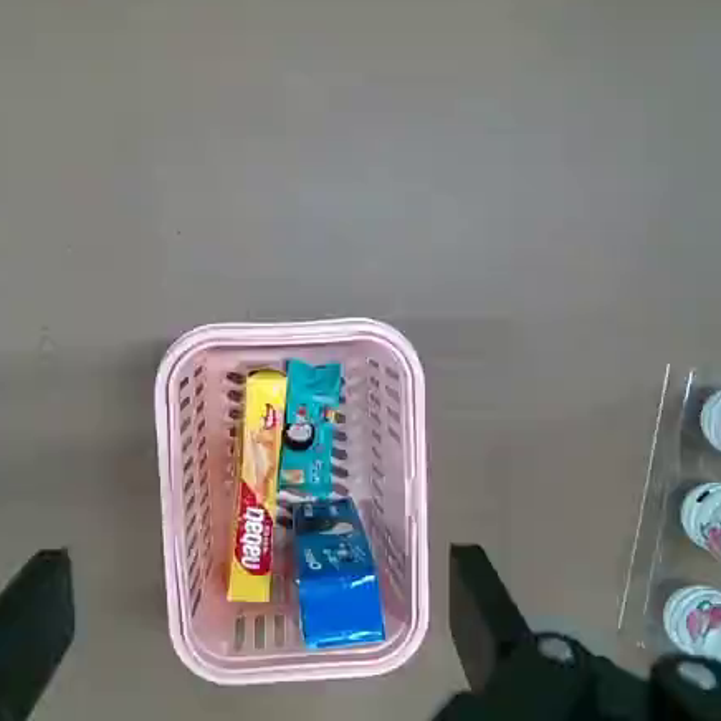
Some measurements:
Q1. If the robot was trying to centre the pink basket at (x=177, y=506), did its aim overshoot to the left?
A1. No.

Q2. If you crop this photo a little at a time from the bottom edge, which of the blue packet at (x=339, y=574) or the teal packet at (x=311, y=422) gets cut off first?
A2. The blue packet.

